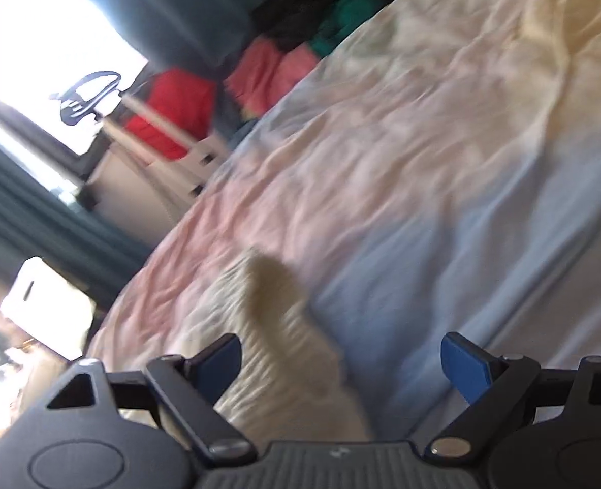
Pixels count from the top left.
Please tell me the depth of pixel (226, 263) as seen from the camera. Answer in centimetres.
About 46.2 cm.
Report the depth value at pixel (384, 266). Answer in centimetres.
It's 26.5 cm away.
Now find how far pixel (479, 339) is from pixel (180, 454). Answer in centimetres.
My estimate is 16.7 cm.
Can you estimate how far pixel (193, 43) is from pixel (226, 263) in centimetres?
roughly 118.4 cm
